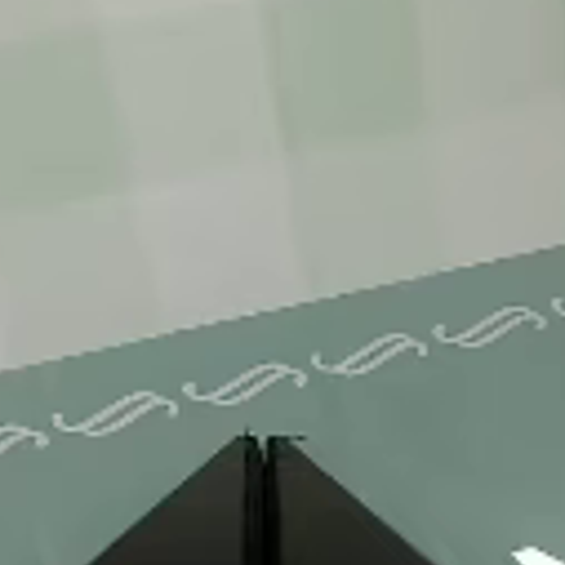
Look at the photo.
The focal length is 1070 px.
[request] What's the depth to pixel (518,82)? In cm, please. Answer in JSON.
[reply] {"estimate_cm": 28.9}
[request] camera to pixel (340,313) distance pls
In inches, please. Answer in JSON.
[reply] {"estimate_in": 11.5}
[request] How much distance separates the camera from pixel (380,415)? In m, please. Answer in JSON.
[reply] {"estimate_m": 0.300}
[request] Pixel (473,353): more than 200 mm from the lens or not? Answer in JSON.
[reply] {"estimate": true}
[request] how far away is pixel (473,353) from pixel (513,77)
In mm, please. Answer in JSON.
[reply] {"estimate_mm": 77}
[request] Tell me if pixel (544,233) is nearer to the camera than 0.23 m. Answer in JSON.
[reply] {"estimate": false}
